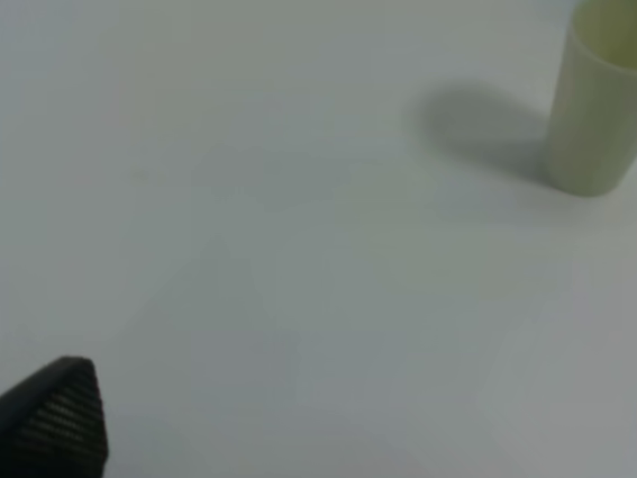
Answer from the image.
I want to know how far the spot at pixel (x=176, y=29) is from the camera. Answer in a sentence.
The camera sees the spot at pixel (x=176, y=29) at a depth of 53.1 centimeters.
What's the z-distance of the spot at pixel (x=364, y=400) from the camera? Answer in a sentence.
Seen from the camera, the spot at pixel (x=364, y=400) lies at a depth of 33.2 centimeters.
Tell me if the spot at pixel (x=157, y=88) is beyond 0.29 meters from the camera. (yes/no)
yes
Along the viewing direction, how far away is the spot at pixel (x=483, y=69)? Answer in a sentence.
The z-distance from the camera to the spot at pixel (x=483, y=69) is 48.9 centimeters.
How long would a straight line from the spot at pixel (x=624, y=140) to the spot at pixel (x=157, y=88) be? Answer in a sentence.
A string stretched from the spot at pixel (x=624, y=140) to the spot at pixel (x=157, y=88) would measure 30.7 centimeters.
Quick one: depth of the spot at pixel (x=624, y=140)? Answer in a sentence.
The distance between the lens and the spot at pixel (x=624, y=140) is 36.2 centimeters.
